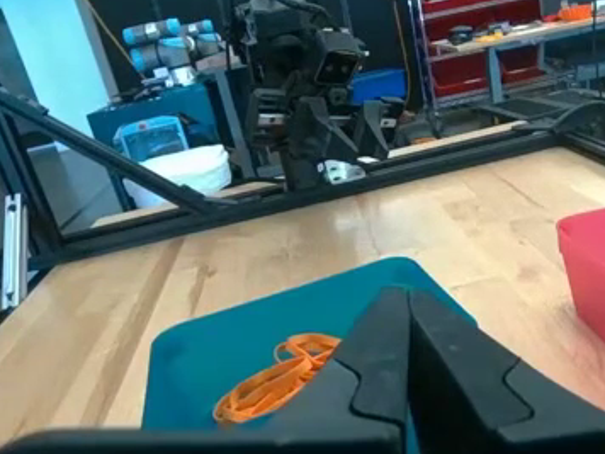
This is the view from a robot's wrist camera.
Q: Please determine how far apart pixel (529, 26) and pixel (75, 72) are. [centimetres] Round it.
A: roughly 338 centimetres
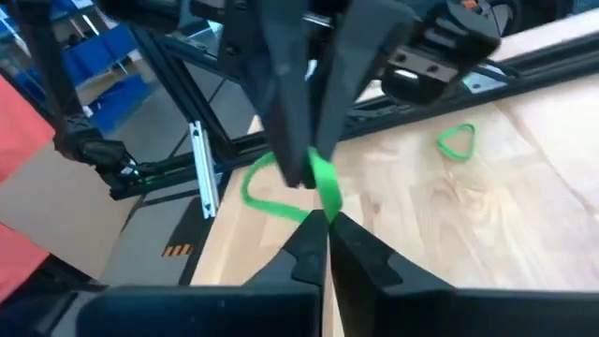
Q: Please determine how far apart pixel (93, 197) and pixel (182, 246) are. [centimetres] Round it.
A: roughly 83 centimetres
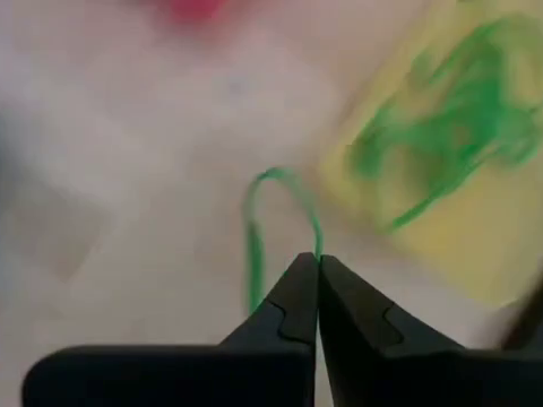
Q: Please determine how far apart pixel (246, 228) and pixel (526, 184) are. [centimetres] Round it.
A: roughly 20 centimetres
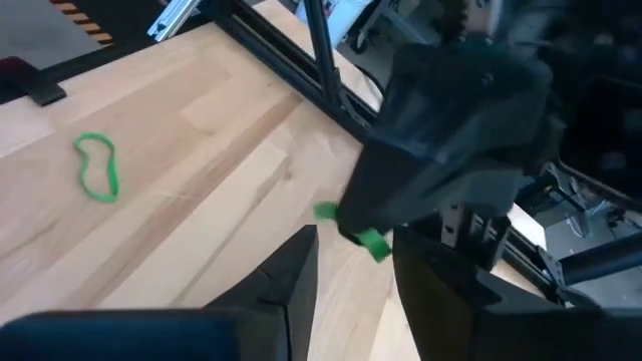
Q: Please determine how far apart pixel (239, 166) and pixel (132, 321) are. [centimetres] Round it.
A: roughly 36 centimetres
